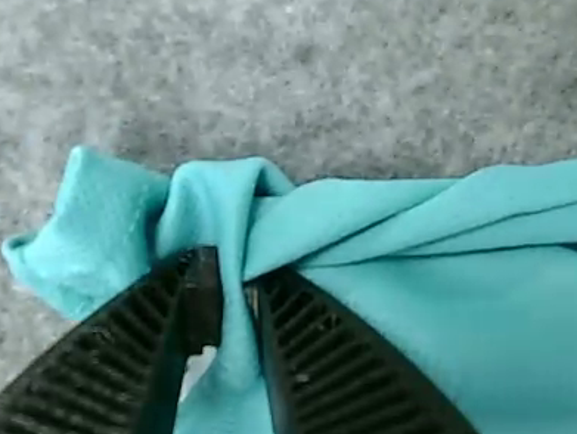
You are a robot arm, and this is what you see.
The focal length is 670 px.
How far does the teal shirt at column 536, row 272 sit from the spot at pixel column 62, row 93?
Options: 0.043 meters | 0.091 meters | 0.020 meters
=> 0.091 meters
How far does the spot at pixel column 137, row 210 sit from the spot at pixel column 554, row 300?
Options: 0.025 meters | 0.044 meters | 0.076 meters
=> 0.076 meters
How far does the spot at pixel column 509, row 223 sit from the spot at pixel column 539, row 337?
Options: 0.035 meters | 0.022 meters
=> 0.022 meters
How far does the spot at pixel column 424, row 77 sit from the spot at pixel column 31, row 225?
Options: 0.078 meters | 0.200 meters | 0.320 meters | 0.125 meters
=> 0.078 meters
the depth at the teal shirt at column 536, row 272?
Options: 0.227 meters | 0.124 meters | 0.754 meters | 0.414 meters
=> 0.124 meters
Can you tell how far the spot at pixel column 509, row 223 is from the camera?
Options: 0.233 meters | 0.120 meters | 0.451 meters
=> 0.120 meters
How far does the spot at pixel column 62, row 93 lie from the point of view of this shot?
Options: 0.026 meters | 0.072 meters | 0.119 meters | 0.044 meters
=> 0.119 meters
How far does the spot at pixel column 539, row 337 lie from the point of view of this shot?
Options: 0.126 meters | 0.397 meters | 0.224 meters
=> 0.126 meters
